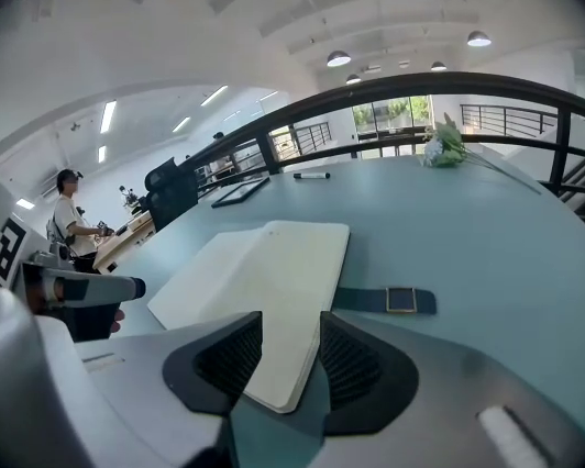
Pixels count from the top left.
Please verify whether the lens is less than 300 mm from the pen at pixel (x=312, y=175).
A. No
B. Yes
A.
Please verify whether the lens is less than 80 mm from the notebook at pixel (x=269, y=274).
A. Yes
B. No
B.
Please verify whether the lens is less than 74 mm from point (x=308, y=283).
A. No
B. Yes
A.
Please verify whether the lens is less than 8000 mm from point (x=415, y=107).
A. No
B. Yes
B.
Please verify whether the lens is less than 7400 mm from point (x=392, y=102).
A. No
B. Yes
B.
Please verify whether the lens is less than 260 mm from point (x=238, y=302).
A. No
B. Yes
B.
